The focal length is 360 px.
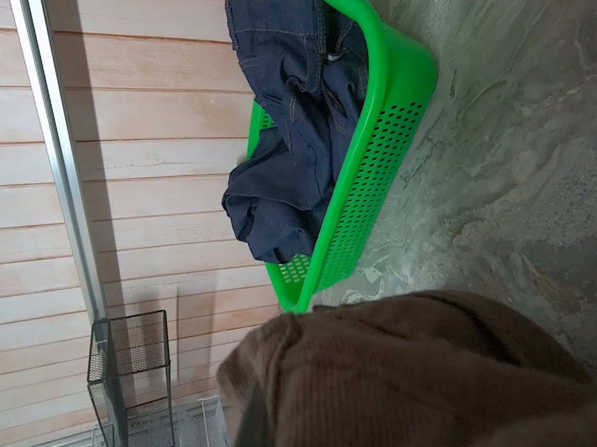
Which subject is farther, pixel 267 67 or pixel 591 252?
pixel 267 67

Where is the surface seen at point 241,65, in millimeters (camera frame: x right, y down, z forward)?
(-76, -193, 450)

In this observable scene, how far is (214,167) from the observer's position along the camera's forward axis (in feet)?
1.93

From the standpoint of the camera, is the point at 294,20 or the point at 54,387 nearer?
the point at 294,20

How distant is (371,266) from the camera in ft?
1.55

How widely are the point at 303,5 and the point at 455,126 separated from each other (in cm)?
19.9

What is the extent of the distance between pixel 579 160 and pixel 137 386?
93.5 cm

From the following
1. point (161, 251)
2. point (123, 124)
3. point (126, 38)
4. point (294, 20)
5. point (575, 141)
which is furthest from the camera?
point (161, 251)

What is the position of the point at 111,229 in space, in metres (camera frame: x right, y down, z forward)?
(-0.321, 0.008, 0.592)

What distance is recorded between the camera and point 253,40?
416 millimetres

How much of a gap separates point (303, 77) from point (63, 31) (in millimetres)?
294

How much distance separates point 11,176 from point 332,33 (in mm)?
477

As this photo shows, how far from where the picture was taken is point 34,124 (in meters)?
0.45

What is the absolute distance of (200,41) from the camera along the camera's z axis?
18.16 inches

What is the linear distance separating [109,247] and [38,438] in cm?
60.2

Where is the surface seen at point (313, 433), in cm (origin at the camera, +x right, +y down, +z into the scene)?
(0.3, 4.3, 8.2)

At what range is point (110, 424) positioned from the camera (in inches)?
26.33

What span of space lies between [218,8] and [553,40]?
37.0cm

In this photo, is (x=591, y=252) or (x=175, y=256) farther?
(x=175, y=256)

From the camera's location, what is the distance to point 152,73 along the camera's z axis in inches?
18.25

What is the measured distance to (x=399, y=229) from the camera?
0.41 m

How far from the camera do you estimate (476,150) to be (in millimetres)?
311

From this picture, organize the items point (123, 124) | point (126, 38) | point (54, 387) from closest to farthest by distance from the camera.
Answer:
point (126, 38)
point (123, 124)
point (54, 387)
